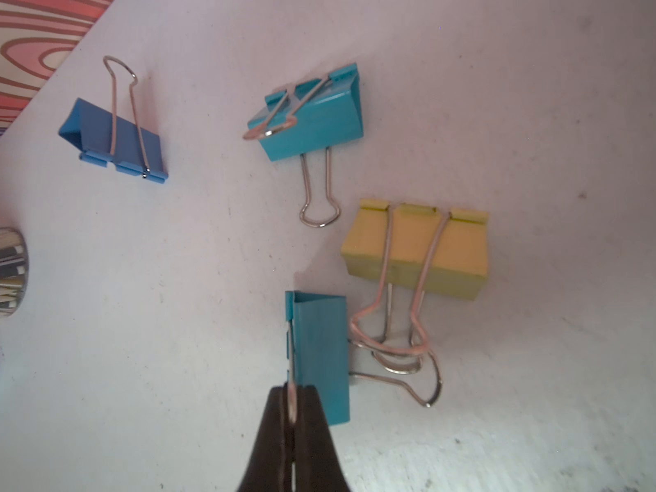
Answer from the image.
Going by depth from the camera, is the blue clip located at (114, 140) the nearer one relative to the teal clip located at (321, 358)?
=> No
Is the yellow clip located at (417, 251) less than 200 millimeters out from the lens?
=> Yes
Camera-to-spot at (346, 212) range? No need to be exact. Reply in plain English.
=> Its depth is about 137 millimeters.
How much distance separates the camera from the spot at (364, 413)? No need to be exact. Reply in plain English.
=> Around 130 millimeters.
